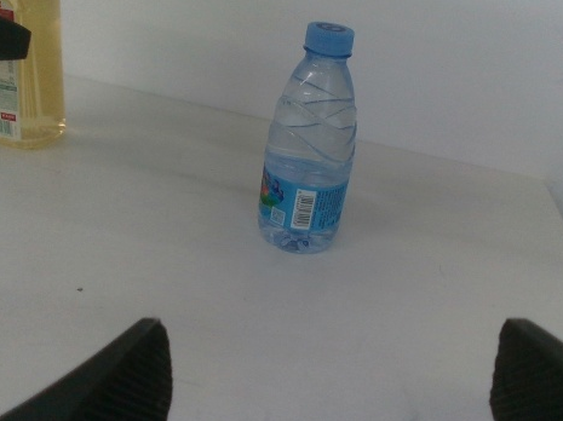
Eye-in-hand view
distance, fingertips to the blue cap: 273 mm
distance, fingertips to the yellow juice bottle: 430 mm
